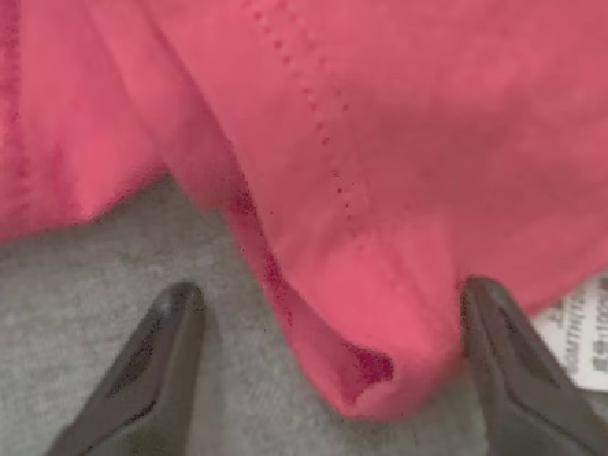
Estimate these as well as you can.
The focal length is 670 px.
distance from camera to the surface at (52,322) = 93 mm
the surface at (377,297) depth estimate = 91 mm
the surface at (52,322) / the surface at (564,159) distance = 78 mm
the surface at (400,389) range from camera = 89 mm
depth reading for the surface at (389,256) = 93 mm
the surface at (564,159) distance to camera = 101 mm
the surface at (312,170) depth (from camera) = 87 mm
the surface at (551,122) camera distance = 99 mm
